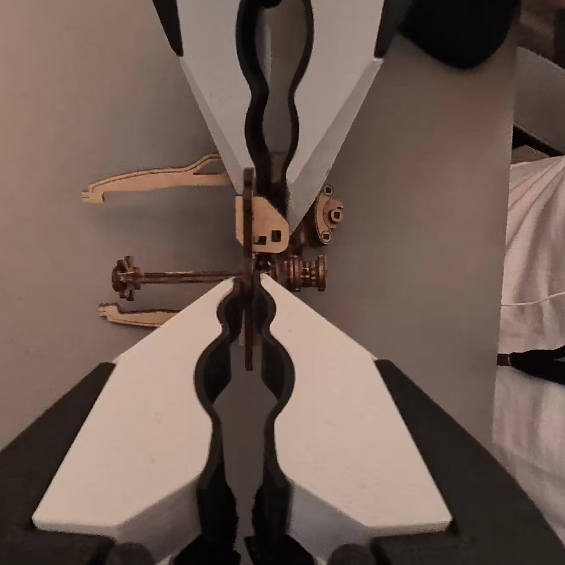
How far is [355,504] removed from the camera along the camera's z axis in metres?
0.065

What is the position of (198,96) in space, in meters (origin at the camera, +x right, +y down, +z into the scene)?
(-0.029, -0.060, 0.148)

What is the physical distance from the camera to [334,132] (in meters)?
0.146

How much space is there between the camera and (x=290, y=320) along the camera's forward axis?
4.30 inches

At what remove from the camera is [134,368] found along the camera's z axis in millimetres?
91

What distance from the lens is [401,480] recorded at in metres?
0.069

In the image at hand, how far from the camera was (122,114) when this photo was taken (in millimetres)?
193

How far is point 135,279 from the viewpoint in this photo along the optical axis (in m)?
0.167

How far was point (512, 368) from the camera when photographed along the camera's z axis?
0.300 m

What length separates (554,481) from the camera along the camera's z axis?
0.859 ft
